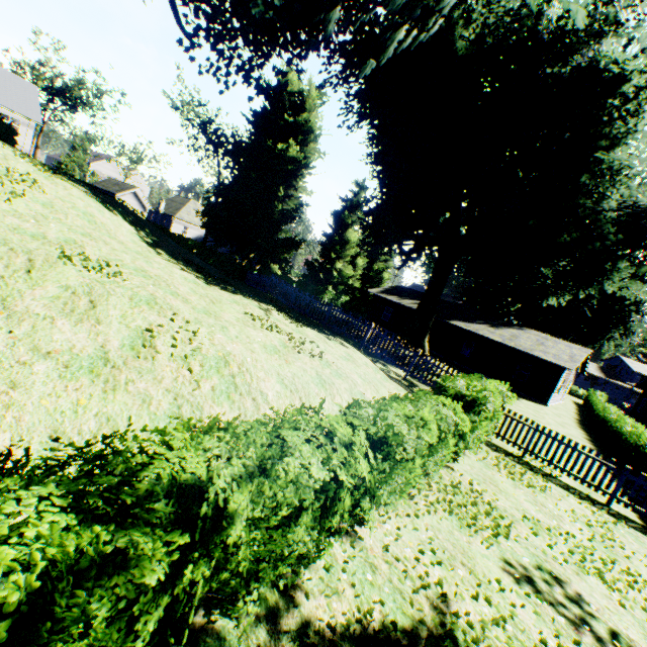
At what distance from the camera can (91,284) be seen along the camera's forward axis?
605 cm

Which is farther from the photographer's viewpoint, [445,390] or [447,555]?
[445,390]

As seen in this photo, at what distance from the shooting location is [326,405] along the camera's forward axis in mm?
7840

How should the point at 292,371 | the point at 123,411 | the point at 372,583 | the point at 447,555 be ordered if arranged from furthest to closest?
the point at 292,371 → the point at 447,555 → the point at 123,411 → the point at 372,583

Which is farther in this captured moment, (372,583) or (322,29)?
(322,29)

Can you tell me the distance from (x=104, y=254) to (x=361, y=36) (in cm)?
1982

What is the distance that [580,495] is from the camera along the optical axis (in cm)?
1015

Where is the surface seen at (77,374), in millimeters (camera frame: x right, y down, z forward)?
(-3597, 746, 4727)

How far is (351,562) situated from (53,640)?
3.77m

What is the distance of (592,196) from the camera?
16.5 metres

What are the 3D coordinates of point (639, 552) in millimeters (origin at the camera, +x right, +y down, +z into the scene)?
(7759, 5624, 7945)

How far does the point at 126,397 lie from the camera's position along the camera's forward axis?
4938 mm

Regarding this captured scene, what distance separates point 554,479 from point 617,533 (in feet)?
7.17

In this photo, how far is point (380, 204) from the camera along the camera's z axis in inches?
1221

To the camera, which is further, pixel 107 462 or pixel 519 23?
pixel 519 23

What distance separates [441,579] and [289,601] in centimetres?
247

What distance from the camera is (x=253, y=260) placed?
41938mm

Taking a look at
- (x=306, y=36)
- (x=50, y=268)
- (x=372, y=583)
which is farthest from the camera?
(x=306, y=36)

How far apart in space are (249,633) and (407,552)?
9.21 ft

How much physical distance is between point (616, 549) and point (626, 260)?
2150 cm

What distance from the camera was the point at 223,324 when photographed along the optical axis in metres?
7.83

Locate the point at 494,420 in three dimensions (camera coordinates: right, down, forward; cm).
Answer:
(611, 344, 1154)

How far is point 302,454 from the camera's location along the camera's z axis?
10.4 ft
